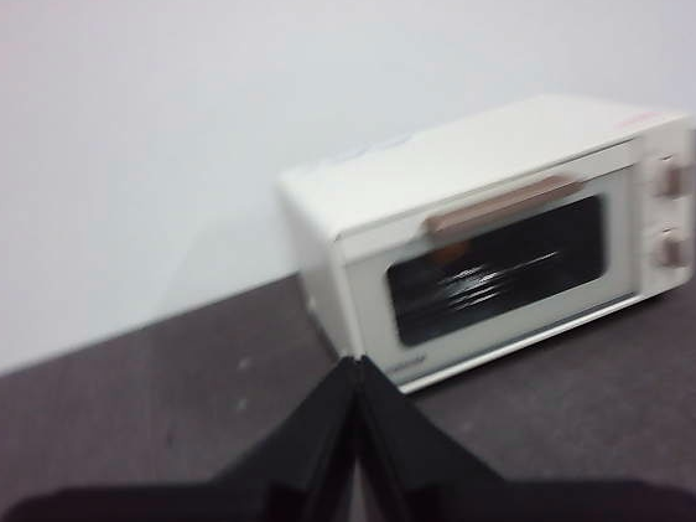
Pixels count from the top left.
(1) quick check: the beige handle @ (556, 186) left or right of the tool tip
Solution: right
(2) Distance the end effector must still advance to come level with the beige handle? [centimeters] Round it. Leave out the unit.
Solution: 36
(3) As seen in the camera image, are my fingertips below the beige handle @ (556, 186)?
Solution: yes
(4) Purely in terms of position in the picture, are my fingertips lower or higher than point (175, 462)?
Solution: higher
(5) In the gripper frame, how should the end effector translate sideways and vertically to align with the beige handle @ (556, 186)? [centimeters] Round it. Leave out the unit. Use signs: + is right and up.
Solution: [17, -4]
